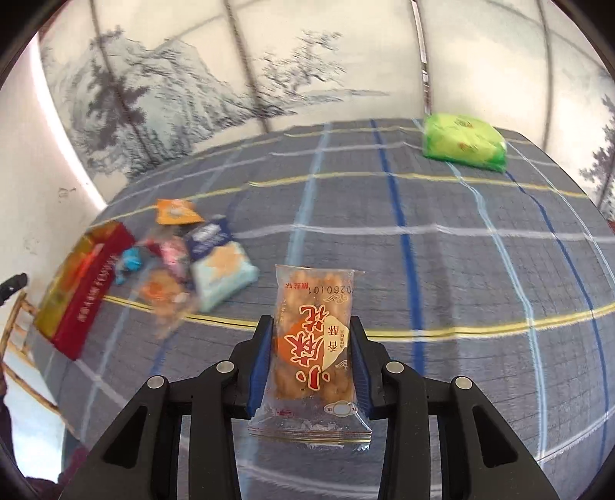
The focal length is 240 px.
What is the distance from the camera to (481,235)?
18.8cm

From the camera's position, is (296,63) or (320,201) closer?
(320,201)

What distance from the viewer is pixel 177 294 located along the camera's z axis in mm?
201

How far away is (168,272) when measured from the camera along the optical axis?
223 millimetres

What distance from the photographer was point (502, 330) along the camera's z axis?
4.97 inches

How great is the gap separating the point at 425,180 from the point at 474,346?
215 mm

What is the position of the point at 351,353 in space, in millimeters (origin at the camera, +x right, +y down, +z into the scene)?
(19, 42, 100)

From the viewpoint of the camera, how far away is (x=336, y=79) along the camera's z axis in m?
0.506

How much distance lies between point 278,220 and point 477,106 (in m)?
0.682

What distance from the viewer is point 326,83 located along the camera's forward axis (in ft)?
1.711

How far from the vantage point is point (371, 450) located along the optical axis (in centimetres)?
10.3

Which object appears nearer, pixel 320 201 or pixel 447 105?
pixel 320 201

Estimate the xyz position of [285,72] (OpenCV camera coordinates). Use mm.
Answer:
(-67, -534, 512)

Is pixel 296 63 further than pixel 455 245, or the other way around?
pixel 296 63

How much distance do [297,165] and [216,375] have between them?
34.7 cm

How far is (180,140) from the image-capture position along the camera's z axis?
68.5 cm

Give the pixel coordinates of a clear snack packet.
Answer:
[313,346]

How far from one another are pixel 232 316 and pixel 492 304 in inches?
8.47
